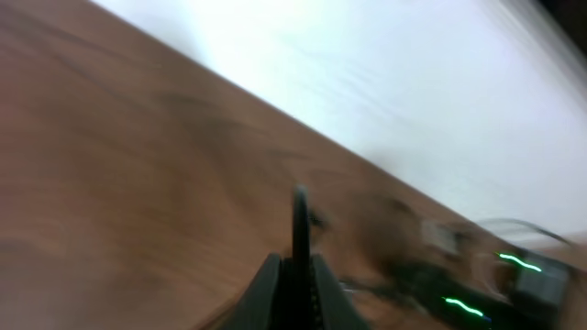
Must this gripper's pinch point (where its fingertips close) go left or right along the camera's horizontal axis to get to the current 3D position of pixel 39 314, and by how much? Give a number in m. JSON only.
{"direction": "left", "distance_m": 0.263}

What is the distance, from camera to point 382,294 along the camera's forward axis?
0.565 m

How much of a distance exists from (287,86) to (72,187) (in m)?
0.353

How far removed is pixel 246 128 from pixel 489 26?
15.28 inches

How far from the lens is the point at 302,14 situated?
1.369ft

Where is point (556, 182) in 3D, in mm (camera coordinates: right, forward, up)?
(558, 631, -37)

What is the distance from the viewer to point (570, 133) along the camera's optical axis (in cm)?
51.2

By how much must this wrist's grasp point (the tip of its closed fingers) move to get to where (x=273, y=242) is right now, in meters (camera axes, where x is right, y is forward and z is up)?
(-0.034, 0.384, -0.090)

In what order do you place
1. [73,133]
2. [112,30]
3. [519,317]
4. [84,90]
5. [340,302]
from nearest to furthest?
1. [340,302]
2. [519,317]
3. [73,133]
4. [84,90]
5. [112,30]

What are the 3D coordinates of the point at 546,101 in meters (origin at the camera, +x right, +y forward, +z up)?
(0.397, 0.467, 0.102)

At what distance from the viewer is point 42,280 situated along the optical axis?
315mm

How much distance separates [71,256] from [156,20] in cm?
35.9

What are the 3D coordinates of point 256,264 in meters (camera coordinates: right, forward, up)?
(-0.060, 0.450, -0.150)

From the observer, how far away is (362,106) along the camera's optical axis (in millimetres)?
544

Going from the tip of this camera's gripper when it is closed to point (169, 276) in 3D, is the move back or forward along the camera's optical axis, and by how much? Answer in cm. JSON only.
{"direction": "forward", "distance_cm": 28.6}

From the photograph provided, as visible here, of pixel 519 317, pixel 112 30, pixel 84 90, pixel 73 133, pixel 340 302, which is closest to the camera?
pixel 340 302

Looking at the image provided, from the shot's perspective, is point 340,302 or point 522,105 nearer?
point 340,302

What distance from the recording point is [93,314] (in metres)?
0.327

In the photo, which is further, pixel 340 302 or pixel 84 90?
pixel 84 90

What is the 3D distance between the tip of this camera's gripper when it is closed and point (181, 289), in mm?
347

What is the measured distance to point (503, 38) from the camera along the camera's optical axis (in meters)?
0.397

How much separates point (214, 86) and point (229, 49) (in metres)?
0.073

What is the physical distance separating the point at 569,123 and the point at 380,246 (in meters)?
0.387

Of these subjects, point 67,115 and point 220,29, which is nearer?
point 67,115

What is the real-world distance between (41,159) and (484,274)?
95.4 centimetres

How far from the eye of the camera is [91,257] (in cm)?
34.4

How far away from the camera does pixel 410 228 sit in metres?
0.678
